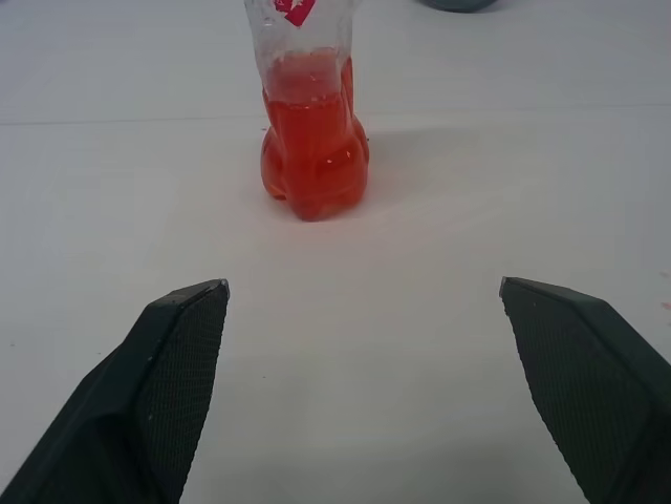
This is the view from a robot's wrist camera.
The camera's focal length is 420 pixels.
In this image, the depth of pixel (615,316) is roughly 7.2 cm.
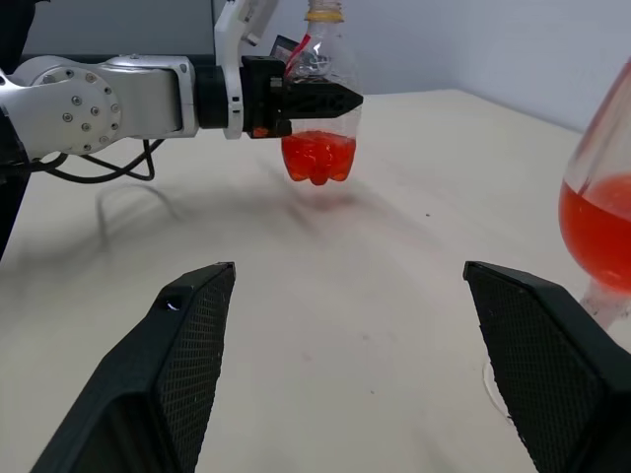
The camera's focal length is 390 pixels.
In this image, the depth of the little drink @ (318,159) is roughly 34.4 cm.
